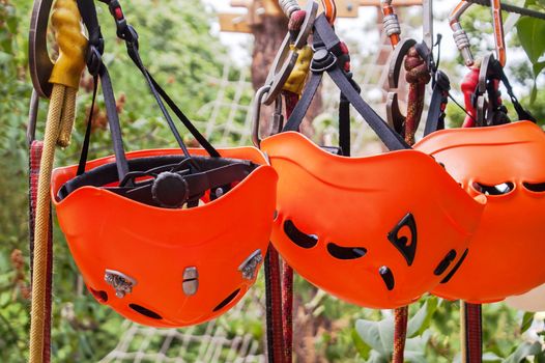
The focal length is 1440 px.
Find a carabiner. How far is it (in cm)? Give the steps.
Position in the image: (394, 84)
Endpoints: (394, 129), (401, 40)
Apparent span = √((401 − 394)² + (129 − 40)²) = 89 px
True span ≈ 10.8 cm
Distance from the camera = focal length × true span ÷ apparent span = 1440 × 10.8 ÷ 89 = 174.7 cm
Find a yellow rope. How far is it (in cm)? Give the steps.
Position in the image: (67, 117)
Endpoints: (63, 146), (72, 88)
Apparent span = √((72 − 63)² + (146 − 88)²) = 59 px
True span ≈ 6.0 cm
Distance from the camera = focal length × true span ÷ apparent span = 1440 × 6.0 ÷ 59 = 146.4 cm
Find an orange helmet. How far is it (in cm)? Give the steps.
Position in the image: (365, 206)
Endpoints: (298, 103), (423, 291)
Apparent span = √((423 − 298)² + (291 − 103)²) = 226 px
True span ≈ 24.4 cm
Distance from the camera = focal length × true span ÷ apparent span = 1440 × 24.4 ÷ 226 = 155.5 cm
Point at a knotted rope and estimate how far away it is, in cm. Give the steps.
Position in the image: (414, 92)
Endpoints: (411, 144), (413, 47)
Apparent span = √((413 − 411)² + (144 − 47)²) = 97 px
True span ≈ 12.0 cm
Distance from the camera = focal length × true span ÷ apparent span = 1440 × 12.0 ÷ 97 = 178.1 cm
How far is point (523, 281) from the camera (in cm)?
172.1
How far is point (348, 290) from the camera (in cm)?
158.4
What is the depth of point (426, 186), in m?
1.529
